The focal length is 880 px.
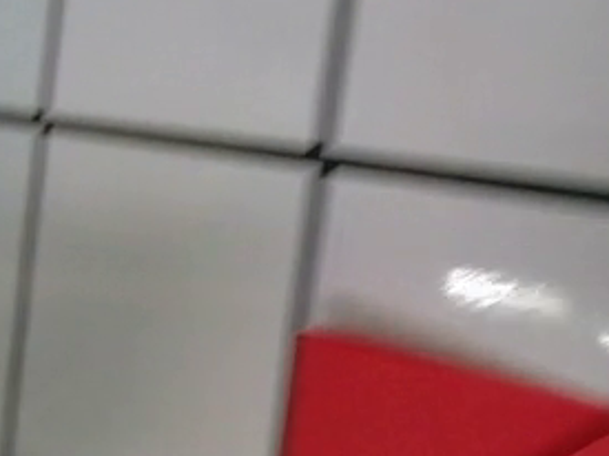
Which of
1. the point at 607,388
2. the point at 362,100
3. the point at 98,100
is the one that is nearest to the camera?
the point at 607,388

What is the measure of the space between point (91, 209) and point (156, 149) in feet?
0.092

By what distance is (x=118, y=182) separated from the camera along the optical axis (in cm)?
21.8

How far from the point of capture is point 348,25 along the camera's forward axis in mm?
171

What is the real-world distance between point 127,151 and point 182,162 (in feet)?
0.068

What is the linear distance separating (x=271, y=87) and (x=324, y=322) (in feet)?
0.165

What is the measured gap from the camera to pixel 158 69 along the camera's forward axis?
0.210 m

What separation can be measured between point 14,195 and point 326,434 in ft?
0.409

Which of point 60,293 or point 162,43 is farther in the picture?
point 60,293

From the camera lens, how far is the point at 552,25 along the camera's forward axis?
14.2 centimetres

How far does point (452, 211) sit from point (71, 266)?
115mm

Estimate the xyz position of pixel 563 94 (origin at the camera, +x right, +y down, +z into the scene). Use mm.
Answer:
(42, -22, 140)

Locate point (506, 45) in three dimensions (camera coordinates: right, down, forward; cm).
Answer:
(3.4, -3.1, 14.7)

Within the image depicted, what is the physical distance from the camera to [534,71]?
14.3 centimetres

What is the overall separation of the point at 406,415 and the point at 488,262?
3.2cm

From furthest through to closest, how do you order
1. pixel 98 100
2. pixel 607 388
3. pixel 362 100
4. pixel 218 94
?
pixel 98 100 > pixel 218 94 > pixel 362 100 > pixel 607 388

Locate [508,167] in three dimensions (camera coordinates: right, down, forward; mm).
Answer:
(34, -10, 146)

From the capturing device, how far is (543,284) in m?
0.140

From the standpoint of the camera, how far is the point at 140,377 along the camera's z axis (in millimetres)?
208

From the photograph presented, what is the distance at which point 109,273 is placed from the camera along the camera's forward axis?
8.61 inches

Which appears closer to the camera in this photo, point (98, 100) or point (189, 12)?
point (189, 12)

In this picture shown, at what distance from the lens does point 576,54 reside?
0.139 metres

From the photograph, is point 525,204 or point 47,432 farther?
point 47,432
